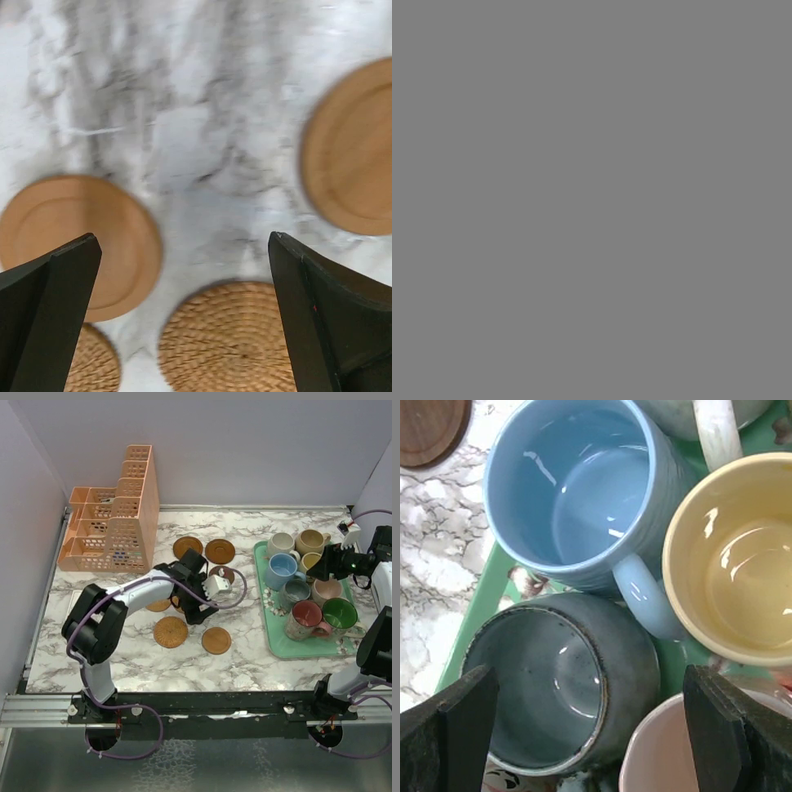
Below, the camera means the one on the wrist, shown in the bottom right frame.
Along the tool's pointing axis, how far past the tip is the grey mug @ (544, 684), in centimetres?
About 7.2 cm.
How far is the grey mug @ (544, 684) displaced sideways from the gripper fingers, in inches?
Best guess: 1.3 in left.
